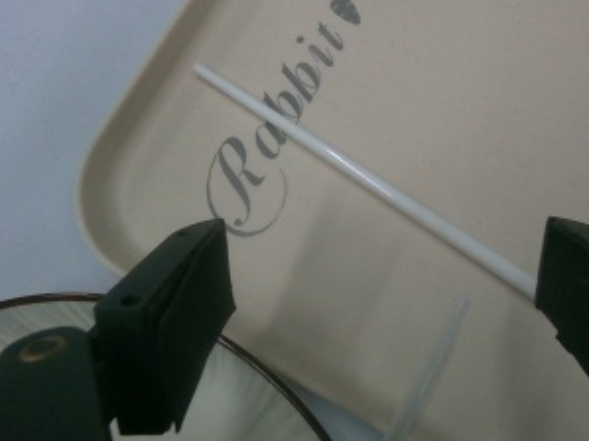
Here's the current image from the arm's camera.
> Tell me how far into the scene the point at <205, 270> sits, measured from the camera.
approx. 8.6cm
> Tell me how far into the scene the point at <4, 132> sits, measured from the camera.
approx. 18.0cm
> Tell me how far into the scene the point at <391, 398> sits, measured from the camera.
approx. 13.6cm
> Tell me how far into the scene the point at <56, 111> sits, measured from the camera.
approx. 17.8cm
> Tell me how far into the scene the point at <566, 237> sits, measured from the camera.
approx. 8.4cm
